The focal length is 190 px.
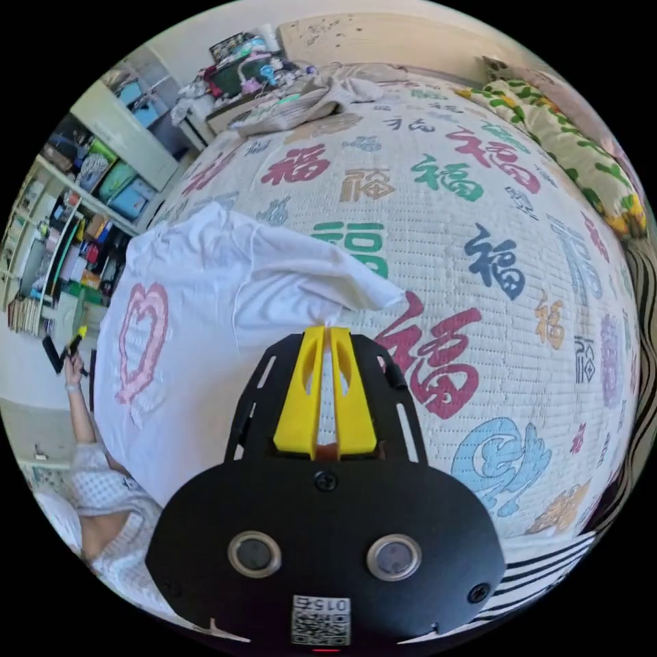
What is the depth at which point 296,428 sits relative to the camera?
0.062 m

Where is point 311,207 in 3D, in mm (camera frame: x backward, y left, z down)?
(-221, 19, -161)

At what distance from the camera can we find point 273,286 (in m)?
0.209

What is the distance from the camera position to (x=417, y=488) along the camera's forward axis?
0.040 metres

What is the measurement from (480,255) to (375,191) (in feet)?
0.480

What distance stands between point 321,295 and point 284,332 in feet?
0.181

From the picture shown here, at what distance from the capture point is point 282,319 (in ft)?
0.662

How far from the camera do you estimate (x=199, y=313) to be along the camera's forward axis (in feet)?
0.760

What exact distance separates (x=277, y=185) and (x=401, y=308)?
274 millimetres

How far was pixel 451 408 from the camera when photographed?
0.147 metres

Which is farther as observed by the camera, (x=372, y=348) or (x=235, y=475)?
(x=372, y=348)

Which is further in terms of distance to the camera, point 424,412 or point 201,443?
point 201,443

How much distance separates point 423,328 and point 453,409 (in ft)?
0.268

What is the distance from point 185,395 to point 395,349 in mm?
275

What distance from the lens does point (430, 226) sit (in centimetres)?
17.6

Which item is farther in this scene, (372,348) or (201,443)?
(201,443)

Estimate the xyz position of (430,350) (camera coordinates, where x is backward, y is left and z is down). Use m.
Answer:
(-0.164, -0.098, 0.018)

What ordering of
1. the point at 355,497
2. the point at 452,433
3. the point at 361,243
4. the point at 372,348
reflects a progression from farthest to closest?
the point at 361,243, the point at 452,433, the point at 372,348, the point at 355,497

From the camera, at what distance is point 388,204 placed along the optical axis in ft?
0.631

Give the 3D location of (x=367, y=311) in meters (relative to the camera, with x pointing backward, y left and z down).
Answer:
(-0.184, -0.040, -0.019)

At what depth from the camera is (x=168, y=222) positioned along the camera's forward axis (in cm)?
33.7

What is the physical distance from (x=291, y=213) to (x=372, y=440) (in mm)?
267

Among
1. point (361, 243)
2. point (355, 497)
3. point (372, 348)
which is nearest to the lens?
point (355, 497)
